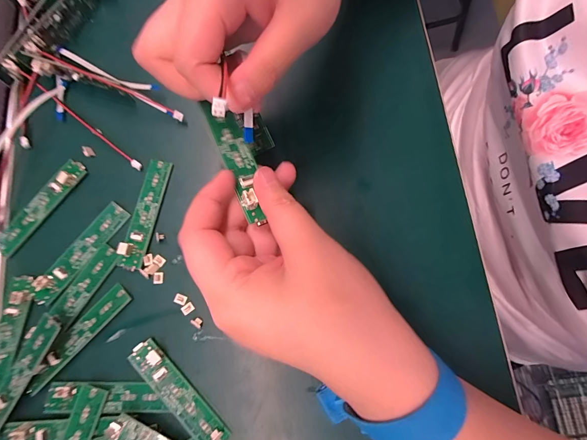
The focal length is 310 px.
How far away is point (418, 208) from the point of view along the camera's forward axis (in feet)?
0.767

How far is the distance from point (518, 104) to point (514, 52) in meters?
0.031

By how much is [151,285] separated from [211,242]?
0.382 ft

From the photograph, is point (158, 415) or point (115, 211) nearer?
point (158, 415)

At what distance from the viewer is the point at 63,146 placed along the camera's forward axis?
0.247 metres

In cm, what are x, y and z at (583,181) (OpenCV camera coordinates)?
(14.5, -1.9, 15.2)

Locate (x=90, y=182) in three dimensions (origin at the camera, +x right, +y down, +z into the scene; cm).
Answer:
(-15.8, -2.9, 23.9)

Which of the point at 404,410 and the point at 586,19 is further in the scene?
the point at 586,19

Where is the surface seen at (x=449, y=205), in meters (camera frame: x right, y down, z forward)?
(0.121, -0.012, 0.236)

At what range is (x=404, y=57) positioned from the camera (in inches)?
10.38

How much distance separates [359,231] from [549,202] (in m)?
0.110

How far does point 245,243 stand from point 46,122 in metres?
0.215

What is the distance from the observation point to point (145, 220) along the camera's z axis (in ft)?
0.751

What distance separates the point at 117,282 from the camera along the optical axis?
222 millimetres

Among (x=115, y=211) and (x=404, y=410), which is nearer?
(x=404, y=410)

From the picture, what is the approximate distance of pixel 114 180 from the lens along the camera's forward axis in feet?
0.787

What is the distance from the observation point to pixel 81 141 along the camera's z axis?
0.247m

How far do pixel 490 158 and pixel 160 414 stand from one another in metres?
0.290

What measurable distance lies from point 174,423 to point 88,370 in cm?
7.0

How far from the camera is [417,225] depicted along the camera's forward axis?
23.1 centimetres

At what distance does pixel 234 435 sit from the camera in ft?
0.659

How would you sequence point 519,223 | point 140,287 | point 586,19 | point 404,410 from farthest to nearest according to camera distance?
point 140,287 → point 519,223 → point 586,19 → point 404,410

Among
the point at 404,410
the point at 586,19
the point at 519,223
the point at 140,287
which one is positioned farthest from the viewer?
the point at 140,287
